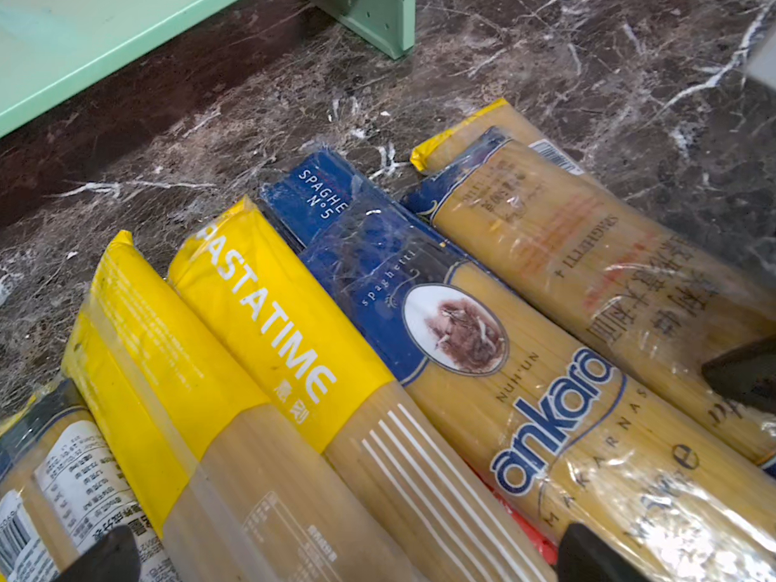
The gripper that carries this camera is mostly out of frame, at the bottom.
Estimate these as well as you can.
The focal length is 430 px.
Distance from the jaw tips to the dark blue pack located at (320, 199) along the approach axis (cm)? 23 cm more.
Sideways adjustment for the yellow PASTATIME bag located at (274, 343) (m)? About 0.03 m left, I think.
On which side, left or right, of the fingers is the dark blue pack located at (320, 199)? I'd say left.
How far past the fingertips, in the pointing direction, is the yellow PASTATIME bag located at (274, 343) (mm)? About 122 mm.
